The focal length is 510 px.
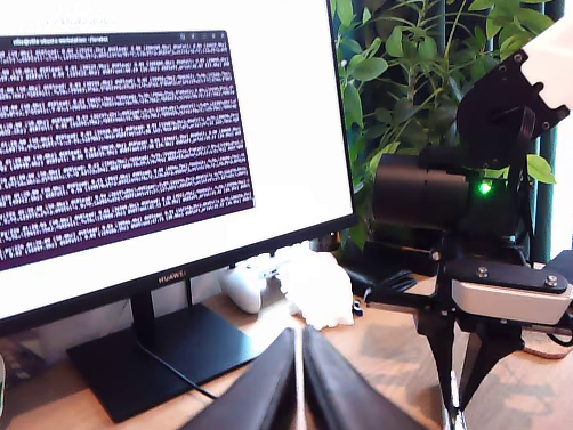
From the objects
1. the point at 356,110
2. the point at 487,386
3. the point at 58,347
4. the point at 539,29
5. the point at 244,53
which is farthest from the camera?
the point at 539,29

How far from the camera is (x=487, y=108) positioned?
38.7cm

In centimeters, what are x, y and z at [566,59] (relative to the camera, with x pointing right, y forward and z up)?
(19.5, 36.6, 10.8)

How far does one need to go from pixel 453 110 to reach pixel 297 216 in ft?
0.948

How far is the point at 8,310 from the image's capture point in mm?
461

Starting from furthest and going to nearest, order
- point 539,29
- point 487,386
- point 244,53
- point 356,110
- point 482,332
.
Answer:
point 539,29 > point 356,110 > point 244,53 > point 487,386 > point 482,332

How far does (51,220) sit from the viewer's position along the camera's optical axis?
47.5 cm

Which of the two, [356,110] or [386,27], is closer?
[356,110]

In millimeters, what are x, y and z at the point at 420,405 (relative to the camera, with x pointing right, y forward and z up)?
(129, 494, -184)

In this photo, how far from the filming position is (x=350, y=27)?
2.777 feet

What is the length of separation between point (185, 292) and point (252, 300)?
11.3 centimetres

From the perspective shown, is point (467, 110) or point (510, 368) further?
point (510, 368)

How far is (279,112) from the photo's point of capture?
612mm

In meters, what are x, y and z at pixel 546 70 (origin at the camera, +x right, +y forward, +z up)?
(0.183, 0.371, 0.103)

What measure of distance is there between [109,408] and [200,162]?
0.270 m

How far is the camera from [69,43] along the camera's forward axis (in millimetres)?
473

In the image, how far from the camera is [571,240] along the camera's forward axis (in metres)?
2.221

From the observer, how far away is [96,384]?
0.556 meters

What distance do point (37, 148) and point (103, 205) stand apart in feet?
0.252

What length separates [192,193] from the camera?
1.824ft

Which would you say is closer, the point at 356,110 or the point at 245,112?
the point at 245,112

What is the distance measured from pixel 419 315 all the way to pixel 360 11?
57.9cm

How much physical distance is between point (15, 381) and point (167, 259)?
23.0 centimetres
